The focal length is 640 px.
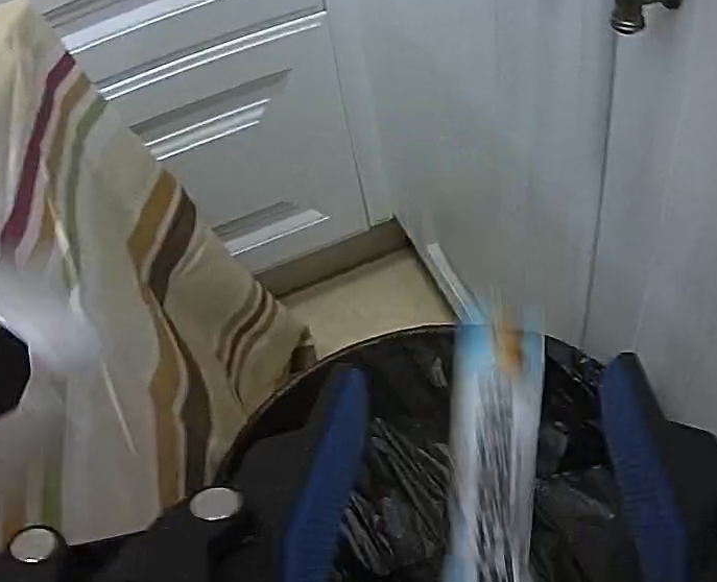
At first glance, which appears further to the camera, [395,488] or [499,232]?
[499,232]

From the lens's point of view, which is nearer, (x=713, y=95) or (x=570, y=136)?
(x=713, y=95)

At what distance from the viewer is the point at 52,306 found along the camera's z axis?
26.9 cm

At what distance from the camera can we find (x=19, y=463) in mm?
203

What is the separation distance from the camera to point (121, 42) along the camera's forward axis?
1.839 feet

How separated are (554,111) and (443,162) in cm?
24.0

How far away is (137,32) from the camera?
56.1 centimetres

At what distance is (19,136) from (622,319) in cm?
34.8

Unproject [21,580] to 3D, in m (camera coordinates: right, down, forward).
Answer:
(-0.046, 0.038, 0.070)

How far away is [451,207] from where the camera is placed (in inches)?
23.47

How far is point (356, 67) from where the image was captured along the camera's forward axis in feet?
2.199

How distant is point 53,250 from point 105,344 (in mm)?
53

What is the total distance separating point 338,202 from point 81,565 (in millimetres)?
733

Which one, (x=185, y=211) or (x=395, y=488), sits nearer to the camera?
(x=395, y=488)

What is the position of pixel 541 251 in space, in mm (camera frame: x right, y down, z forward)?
(126, -26, 431)

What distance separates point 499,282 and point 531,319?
0.054 m

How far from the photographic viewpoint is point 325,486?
0.095 m

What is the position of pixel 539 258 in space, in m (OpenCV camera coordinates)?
(0.126, -0.022, 0.435)

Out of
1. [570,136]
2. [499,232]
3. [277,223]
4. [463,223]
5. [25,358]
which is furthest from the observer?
[277,223]

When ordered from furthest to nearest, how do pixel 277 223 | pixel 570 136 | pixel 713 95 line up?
pixel 277 223 > pixel 570 136 > pixel 713 95

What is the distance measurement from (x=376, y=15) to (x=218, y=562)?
583 mm

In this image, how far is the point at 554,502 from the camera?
1.245 feet

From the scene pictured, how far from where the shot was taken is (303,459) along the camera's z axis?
9.6 centimetres
